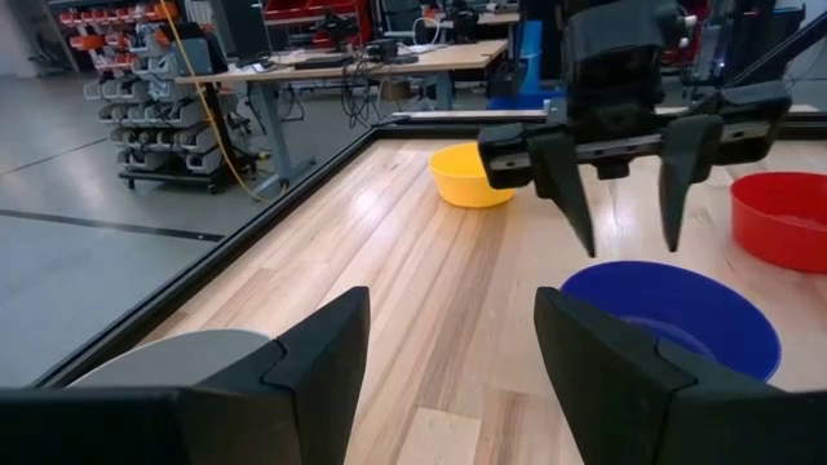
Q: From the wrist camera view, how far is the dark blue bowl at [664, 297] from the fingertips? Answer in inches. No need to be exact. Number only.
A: 10
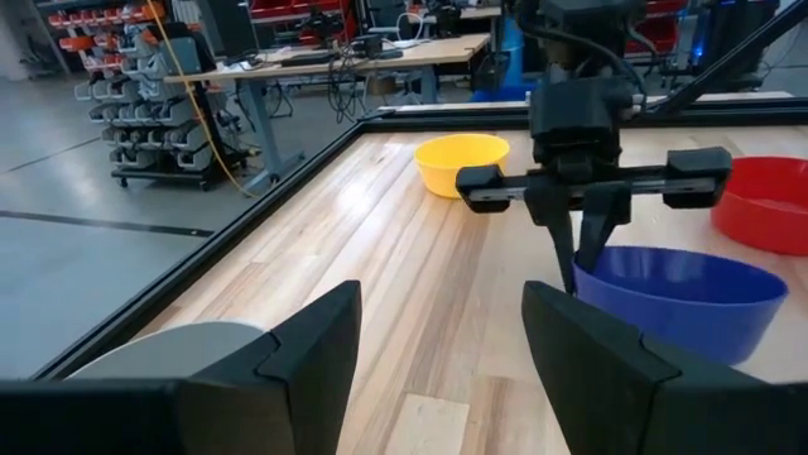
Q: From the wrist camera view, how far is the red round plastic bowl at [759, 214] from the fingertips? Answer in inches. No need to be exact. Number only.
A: 14
